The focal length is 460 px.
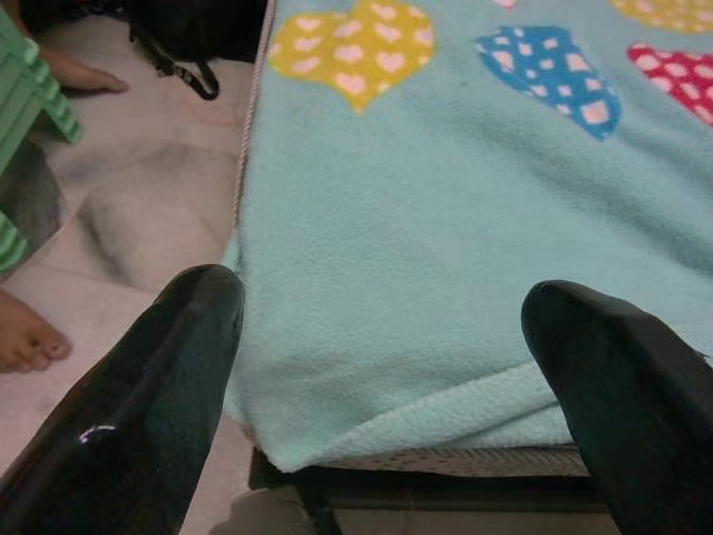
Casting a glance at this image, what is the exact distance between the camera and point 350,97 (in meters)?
0.304

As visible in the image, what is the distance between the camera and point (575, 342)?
8.5cm

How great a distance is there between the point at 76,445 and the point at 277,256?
0.184 m

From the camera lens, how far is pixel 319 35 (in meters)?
0.341

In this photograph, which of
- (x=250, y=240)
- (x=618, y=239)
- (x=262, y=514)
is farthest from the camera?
(x=262, y=514)

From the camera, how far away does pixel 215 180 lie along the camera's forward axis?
0.830 meters

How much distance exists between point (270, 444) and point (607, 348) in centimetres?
18.0

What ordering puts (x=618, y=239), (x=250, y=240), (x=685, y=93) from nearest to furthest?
(x=250, y=240) < (x=618, y=239) < (x=685, y=93)

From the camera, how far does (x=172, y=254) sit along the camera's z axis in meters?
0.747

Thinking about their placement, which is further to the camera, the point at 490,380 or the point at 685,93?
the point at 685,93

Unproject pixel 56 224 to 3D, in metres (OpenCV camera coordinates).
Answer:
(-0.507, -0.068, 0.746)

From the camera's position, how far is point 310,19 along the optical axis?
14.02 inches

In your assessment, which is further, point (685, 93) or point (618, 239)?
point (685, 93)

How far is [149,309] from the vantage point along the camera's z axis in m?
0.077

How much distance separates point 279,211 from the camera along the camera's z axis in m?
0.250

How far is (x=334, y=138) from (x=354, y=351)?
0.455 feet

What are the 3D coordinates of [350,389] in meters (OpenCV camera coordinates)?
(-0.006, 0.058, 0.213)

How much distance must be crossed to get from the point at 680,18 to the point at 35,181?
0.940 metres

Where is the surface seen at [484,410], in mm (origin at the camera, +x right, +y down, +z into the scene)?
(56, 67, 209)

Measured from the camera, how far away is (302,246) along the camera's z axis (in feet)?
0.788

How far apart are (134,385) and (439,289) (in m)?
0.190

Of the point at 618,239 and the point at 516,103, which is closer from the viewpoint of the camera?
the point at 618,239

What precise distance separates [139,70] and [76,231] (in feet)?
1.296
